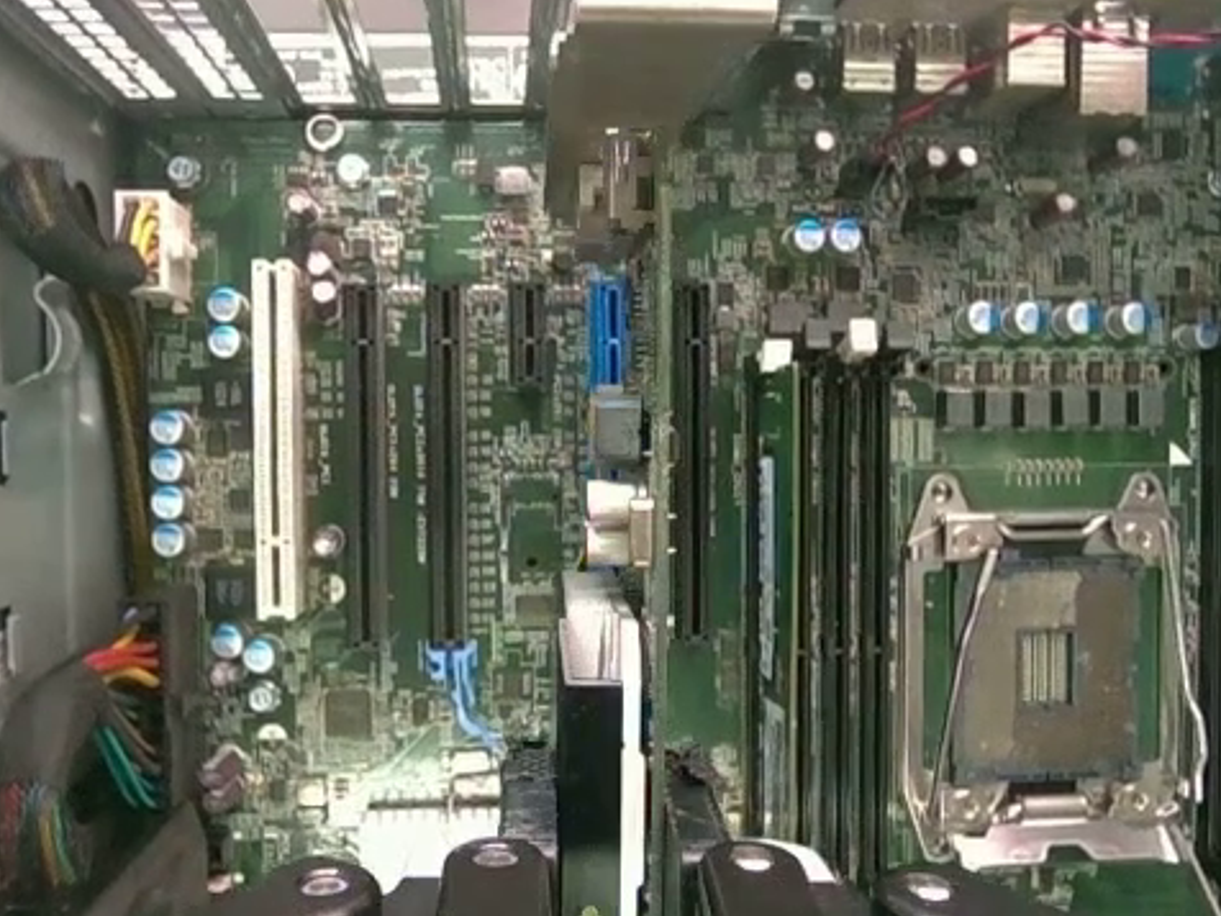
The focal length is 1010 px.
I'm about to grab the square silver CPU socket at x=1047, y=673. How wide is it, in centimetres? 8 cm
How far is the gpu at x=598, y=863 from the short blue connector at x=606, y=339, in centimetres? 15 cm
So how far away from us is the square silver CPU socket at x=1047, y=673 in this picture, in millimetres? 265 mm
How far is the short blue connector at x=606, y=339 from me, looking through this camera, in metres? 0.25 m
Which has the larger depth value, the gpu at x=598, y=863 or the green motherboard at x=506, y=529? The green motherboard
